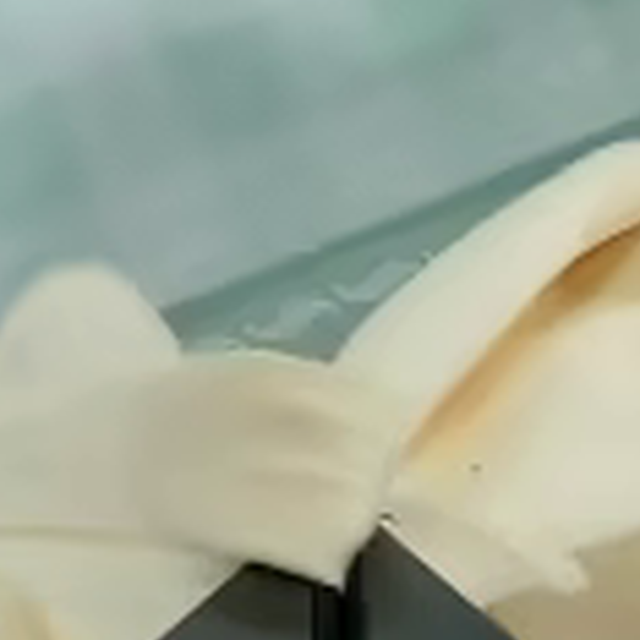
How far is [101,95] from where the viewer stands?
0.427m

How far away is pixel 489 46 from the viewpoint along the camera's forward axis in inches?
18.30

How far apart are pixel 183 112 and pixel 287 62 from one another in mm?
40

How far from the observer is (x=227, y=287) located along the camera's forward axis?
43.2 cm

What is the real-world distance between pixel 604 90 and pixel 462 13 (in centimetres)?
5.9

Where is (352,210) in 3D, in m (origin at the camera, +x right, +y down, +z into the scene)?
(0.011, -0.037, 0.446)

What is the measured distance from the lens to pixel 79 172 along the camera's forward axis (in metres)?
0.423

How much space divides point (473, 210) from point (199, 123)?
0.099 m

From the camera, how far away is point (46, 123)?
0.422 meters

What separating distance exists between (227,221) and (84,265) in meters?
0.049

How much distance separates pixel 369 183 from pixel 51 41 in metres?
0.113

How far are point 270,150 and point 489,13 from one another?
0.314ft

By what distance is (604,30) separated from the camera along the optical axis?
0.477m

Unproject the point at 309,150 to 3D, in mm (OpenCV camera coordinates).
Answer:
(-4, -57, 444)

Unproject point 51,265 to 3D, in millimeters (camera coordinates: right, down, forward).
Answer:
(-84, -17, 418)

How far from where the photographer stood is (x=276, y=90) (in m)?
0.443

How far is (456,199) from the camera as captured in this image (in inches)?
17.95

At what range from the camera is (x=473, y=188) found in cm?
45.8
